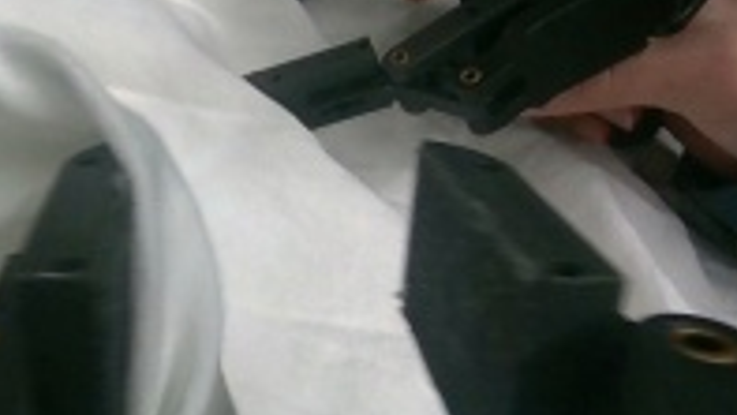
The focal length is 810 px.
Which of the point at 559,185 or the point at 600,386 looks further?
the point at 559,185

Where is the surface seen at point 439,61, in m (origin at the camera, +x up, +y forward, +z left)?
(0.040, 0.232, -0.018)

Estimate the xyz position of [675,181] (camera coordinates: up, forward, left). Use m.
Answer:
(0.009, 0.296, -0.100)

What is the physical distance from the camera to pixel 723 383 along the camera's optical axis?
0.242 feet

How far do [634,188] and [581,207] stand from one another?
0.023m

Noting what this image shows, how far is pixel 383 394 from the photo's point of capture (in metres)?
0.208

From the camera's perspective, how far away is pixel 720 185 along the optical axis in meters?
0.288

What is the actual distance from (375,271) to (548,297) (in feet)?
0.462

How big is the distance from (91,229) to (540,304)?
0.146 feet

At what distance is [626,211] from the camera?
0.935 ft

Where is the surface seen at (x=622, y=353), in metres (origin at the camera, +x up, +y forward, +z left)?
(-0.013, 0.080, -0.022)

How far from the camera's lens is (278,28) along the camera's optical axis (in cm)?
27.9

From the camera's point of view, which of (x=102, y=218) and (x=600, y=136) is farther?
(x=600, y=136)

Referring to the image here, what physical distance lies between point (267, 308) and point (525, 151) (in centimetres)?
11.7

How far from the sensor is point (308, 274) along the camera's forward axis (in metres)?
0.217

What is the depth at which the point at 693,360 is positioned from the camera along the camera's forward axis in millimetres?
76

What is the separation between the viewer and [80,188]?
88mm

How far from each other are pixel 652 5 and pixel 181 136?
13.1 centimetres

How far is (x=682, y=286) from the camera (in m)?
0.278

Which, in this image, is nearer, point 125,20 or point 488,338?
point 488,338
